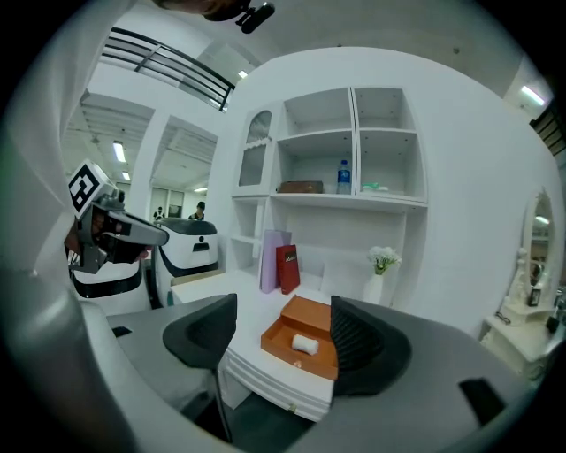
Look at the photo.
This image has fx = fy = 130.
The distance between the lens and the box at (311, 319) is 15.6 inches.
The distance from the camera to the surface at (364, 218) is 27.3 inches.
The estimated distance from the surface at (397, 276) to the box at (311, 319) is 21.2 inches.
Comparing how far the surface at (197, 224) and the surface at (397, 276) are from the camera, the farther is the surface at (197, 224).
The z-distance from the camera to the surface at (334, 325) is 3.2 inches.
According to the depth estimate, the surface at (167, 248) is 35.5 inches from the camera.
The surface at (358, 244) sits 27.9 inches from the camera.
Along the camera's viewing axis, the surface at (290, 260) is 29.5 inches out.
